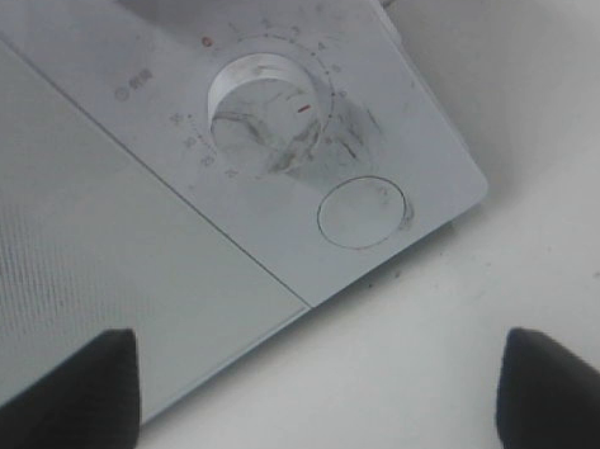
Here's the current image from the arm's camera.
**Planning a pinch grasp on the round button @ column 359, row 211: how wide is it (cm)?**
The round button @ column 359, row 211: about 3.6 cm.

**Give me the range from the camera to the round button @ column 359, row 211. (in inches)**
9.8 in or so.

